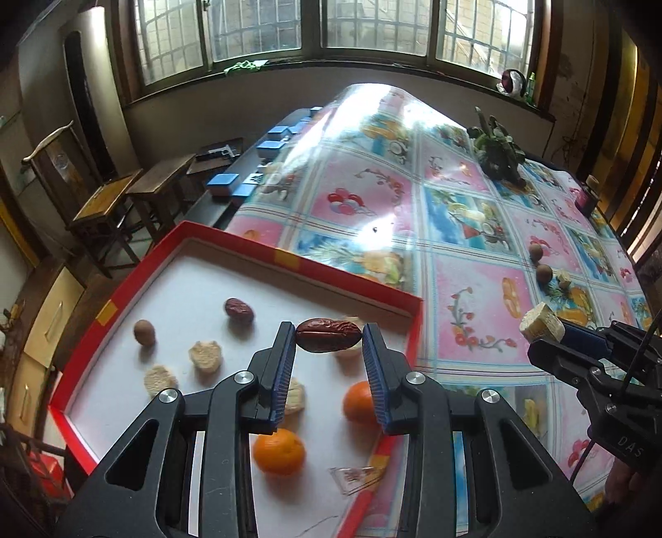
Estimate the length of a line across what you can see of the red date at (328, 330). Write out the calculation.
Actual size ≈ 1.6 cm
Edges: (328, 352), (329, 318)
Apparent size = √((329 - 328)² + (352 - 318)²) = 34 px
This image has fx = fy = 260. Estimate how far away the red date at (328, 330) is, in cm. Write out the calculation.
Depth = focal length × actual size / apparent size = 260 × 1.6 / 34 = 12.2 cm
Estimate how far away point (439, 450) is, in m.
0.047
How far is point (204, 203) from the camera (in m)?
0.328
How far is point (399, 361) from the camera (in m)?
0.090
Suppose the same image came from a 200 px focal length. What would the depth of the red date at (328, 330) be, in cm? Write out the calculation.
Depth = focal length × actual size / apparent size = 200 × 1.6 / 34 = 9.4 cm
